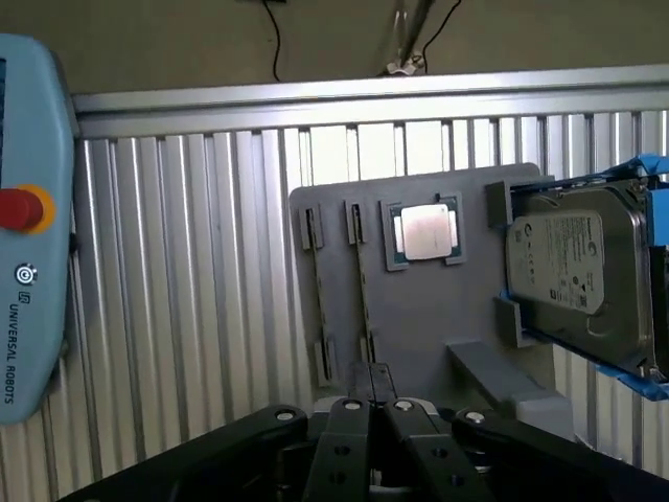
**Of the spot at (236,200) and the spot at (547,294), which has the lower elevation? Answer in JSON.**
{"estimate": "spot at (236,200)"}

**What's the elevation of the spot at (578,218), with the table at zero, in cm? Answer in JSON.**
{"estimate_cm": 11.4}

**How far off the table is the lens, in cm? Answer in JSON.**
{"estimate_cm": 35.0}

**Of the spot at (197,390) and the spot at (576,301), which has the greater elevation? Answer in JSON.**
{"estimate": "spot at (576,301)"}

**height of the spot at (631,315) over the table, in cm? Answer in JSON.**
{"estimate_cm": 14.9}

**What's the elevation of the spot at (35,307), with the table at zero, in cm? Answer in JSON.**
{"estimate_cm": 4.1}

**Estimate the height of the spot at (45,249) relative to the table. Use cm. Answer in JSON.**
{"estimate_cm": 4.3}

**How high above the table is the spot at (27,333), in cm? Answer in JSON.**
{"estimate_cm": 4.1}

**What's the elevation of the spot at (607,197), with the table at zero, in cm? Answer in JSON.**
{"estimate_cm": 13.9}

